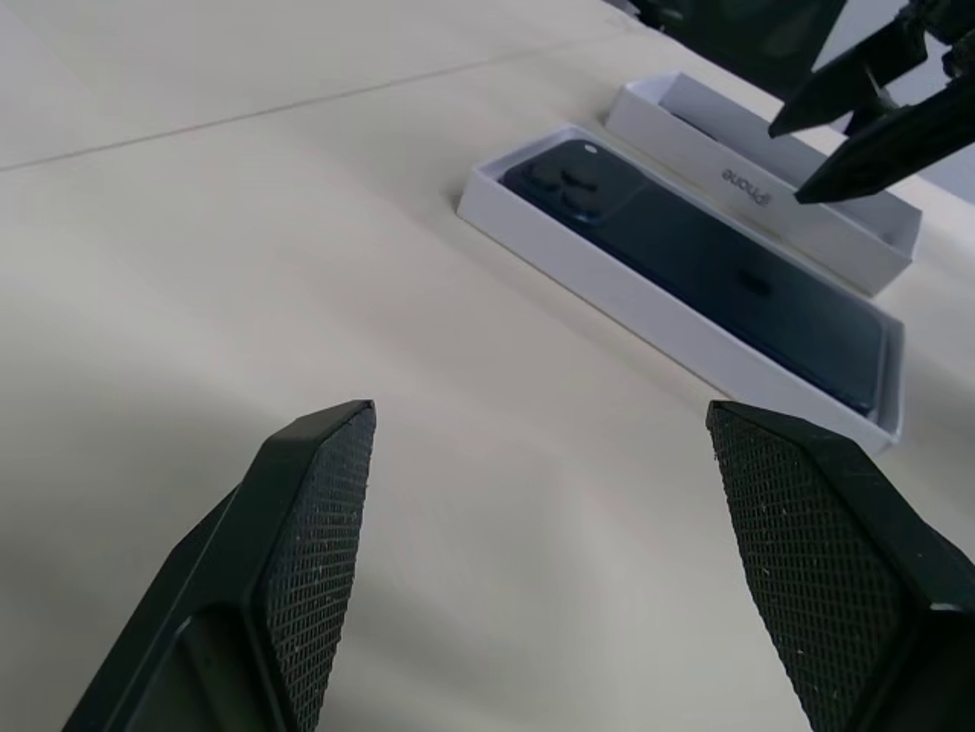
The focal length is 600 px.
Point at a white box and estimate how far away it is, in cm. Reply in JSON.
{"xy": [762, 177], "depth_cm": 32.4}
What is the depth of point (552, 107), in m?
0.362
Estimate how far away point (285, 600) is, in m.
0.062
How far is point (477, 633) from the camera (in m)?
0.122
